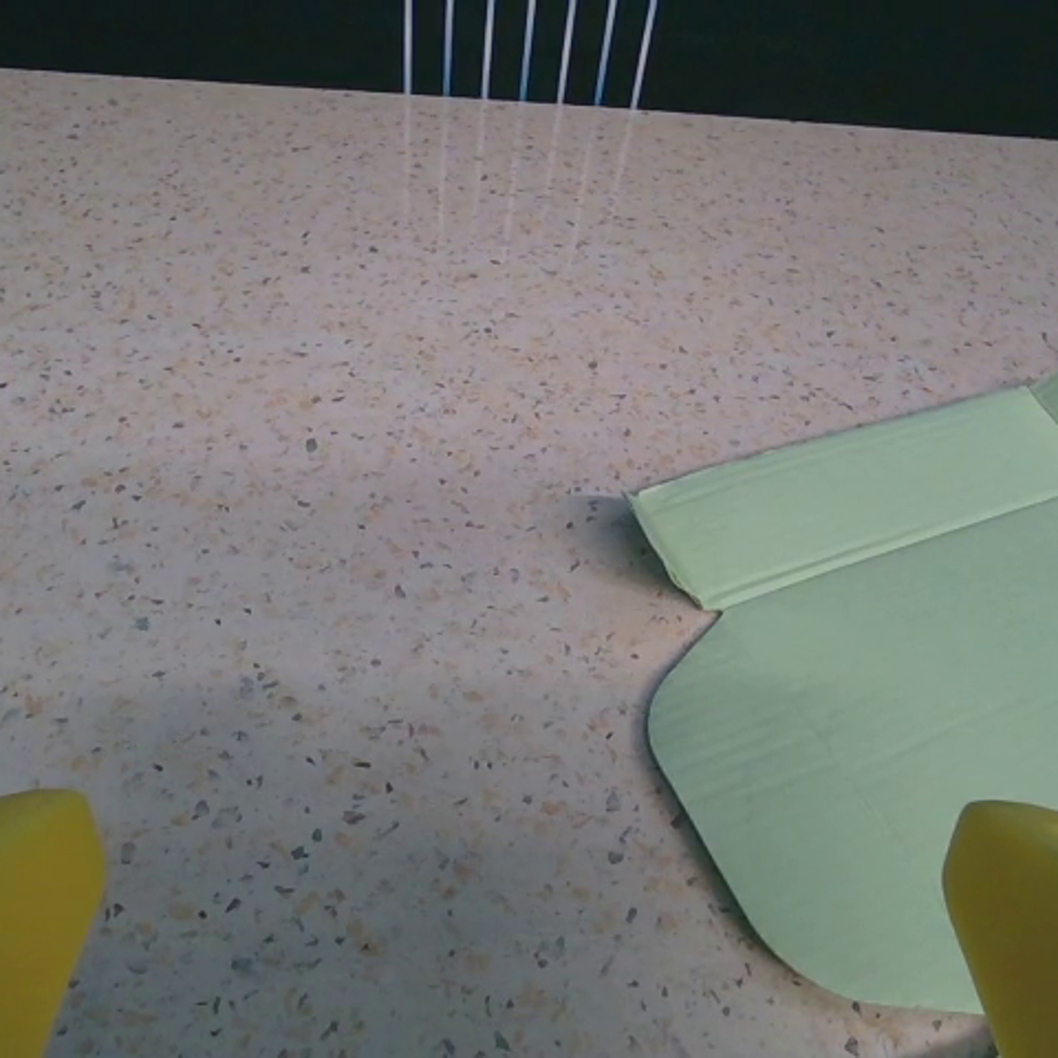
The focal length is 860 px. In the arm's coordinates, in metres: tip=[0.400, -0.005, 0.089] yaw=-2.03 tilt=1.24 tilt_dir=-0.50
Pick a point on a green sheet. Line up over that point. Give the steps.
Green sheet: at (962, 622)
Going straight down, the gripper lands at: (473, 1031)
Error right in the image ≈ 0.123 m
Error up in the image ≈ 0.098 m
Image right, in the arm's axes = (cos(yaw), sin(yaw)) = (cos(-2.03), sin(-2.03)) = (-0.443, -0.896)
Image up, in the arm's axes = (-sin(yaw), cos(yaw)) = (0.896, -0.443)
Move = error right × image right + error up × image up = 0.123 × (-0.443, -0.896) + 0.098 × (0.896, -0.443) = (0.033, -0.154) m
New position = tip + move = (0.400, -0.005) + (0.033, -0.154) = (0.433, -0.159) m
Length of the move = √(0.033² + (-0.154)²) = 0.157 m
Already lined up (within 0.02 m)? 0.157 ≥ 0.02, so no
